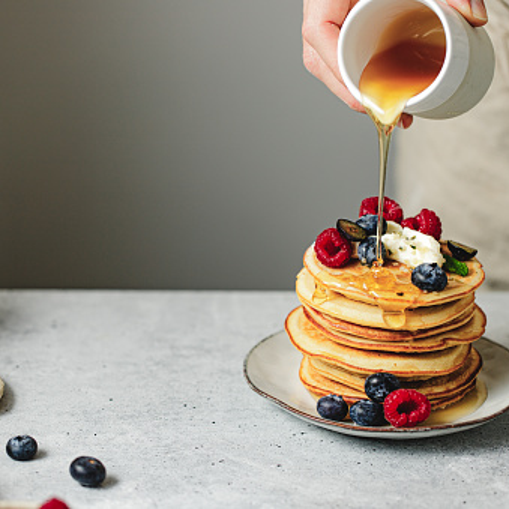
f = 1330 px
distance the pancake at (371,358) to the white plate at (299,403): 2 in.
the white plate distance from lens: 29 in.
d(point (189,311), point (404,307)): 9 in.
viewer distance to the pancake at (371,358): 29 in.
